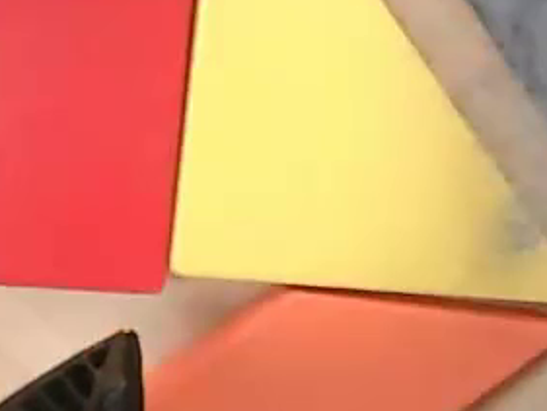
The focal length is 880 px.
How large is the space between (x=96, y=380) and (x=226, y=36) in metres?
0.055

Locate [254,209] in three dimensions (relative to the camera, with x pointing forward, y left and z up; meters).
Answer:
(0.141, 0.003, -0.001)

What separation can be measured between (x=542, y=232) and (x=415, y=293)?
2.4cm

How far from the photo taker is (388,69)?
0.141m

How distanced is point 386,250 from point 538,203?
27mm

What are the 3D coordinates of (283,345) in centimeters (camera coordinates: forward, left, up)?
(14.5, -0.2, -2.3)

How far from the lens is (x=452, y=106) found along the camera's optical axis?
14.4cm

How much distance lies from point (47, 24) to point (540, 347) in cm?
9.8

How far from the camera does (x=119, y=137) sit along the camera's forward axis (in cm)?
13.4

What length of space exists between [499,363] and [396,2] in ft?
0.208

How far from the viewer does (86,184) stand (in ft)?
0.439

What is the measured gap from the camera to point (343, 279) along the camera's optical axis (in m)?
0.146

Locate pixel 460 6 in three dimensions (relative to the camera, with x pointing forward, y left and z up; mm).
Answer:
(142, -29, 31)

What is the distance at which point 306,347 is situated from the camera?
146 millimetres

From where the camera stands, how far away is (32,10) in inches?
5.01

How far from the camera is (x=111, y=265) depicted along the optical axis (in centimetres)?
13.7

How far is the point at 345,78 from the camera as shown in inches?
5.50
